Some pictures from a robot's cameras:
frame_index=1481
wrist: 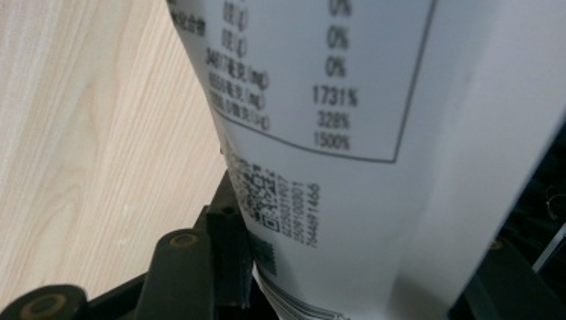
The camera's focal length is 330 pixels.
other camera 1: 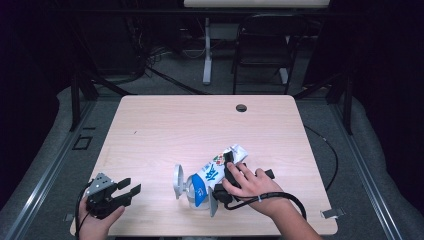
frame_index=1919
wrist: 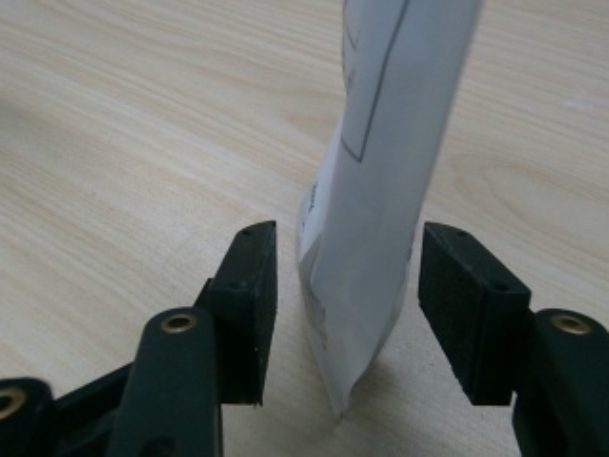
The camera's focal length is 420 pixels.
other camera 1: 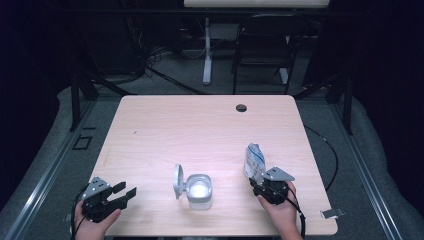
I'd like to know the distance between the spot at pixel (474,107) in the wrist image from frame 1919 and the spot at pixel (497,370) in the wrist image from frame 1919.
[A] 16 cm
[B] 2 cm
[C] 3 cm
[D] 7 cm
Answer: A
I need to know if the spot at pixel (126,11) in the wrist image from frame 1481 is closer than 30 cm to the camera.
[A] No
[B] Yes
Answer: B
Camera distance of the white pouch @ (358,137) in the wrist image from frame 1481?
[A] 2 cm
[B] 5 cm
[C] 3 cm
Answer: B
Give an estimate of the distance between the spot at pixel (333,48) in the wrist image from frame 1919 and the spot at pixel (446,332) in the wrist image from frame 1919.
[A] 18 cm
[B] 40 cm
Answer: A
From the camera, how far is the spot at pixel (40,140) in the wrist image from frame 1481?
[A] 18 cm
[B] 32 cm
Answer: A
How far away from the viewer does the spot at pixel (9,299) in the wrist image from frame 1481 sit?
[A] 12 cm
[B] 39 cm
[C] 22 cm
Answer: C
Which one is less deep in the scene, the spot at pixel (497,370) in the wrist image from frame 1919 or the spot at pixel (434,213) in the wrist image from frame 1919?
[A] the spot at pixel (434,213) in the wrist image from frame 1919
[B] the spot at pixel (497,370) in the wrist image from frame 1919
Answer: B
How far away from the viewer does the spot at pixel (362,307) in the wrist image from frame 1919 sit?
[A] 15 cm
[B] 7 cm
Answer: B
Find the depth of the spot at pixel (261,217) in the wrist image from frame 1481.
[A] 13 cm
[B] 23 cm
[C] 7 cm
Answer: C
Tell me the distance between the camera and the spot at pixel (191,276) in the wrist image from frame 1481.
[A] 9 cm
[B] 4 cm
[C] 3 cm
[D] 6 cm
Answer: D
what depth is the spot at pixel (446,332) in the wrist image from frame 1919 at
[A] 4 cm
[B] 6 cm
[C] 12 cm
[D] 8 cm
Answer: D
